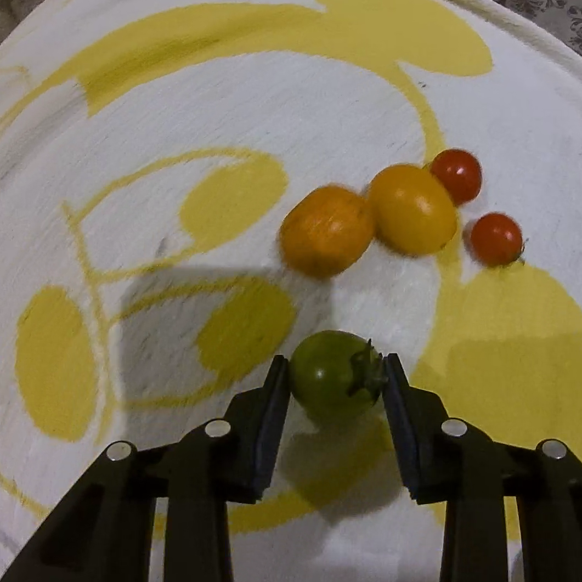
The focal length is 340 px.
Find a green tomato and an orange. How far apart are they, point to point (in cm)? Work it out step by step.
Green tomato: at (337, 372), depth ≈ 10.4 cm
Orange: at (328, 231), depth ≈ 12.2 cm
Offset in the image plane ≈ 4.7 cm
Depth offset = 12.2 - 10.4 = 1.8 cm
Total distance = √(offset in the image plane² + depth offset²) = √(4.7² + 1.8²) = 5.0 cm
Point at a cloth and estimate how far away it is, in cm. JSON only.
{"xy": [102, 194], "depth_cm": 13.8}
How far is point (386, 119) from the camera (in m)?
0.174
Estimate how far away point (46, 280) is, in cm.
12.2
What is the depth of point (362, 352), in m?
0.109
